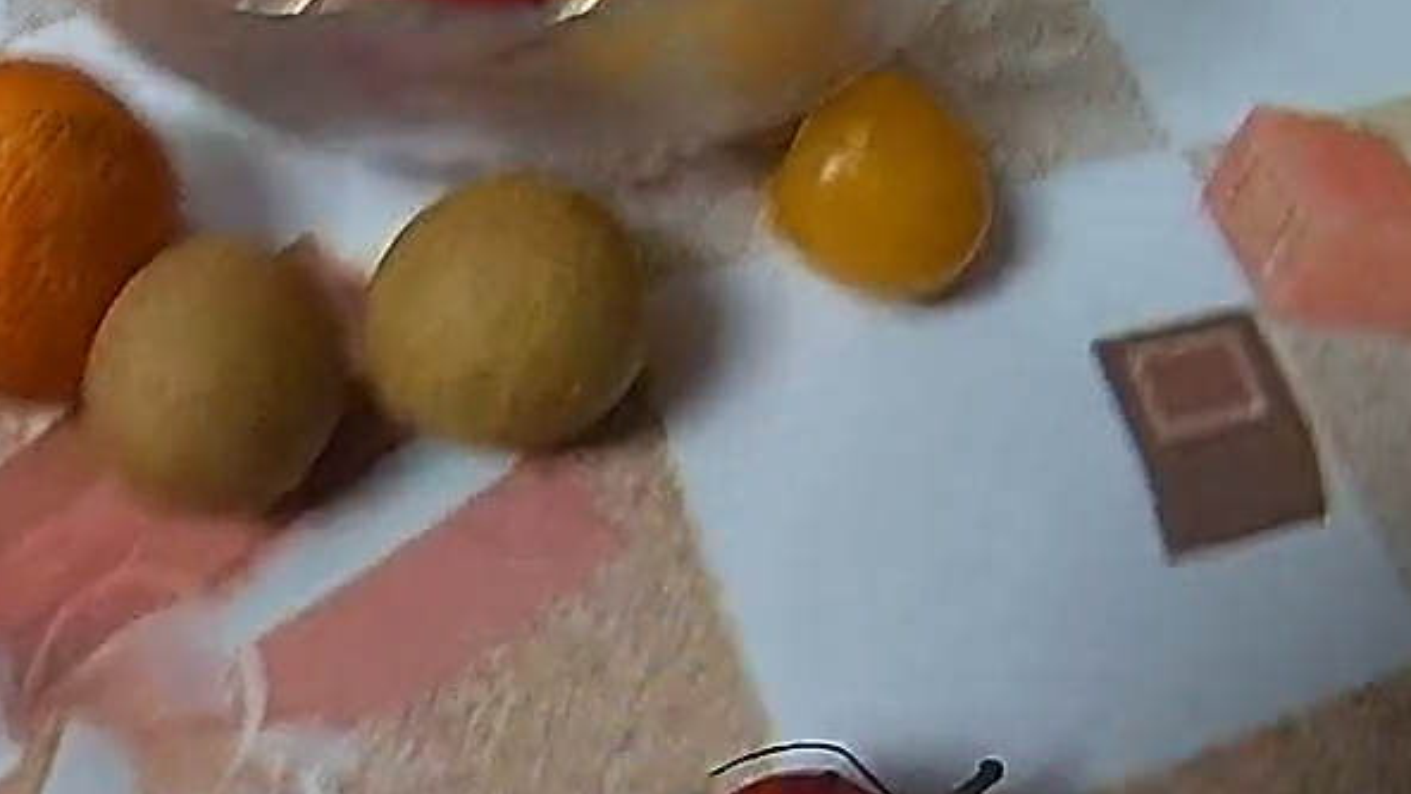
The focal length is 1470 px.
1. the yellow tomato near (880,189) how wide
2.1 cm.
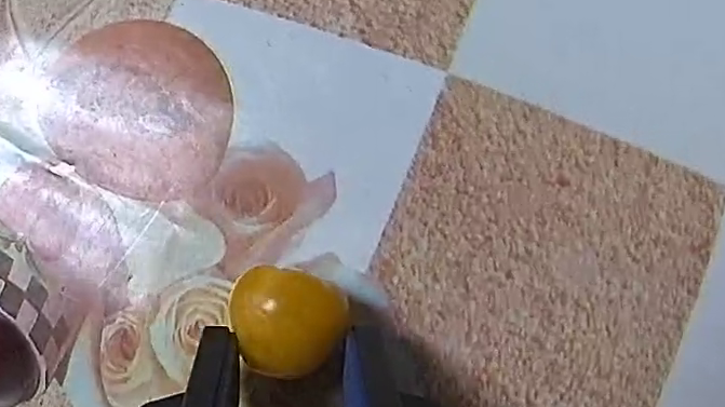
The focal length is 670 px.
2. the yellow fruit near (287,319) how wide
2.1 cm.
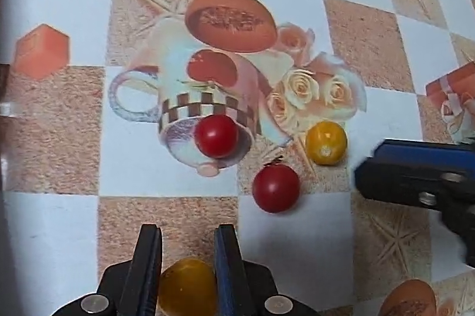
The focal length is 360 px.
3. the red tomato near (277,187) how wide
2.2 cm.
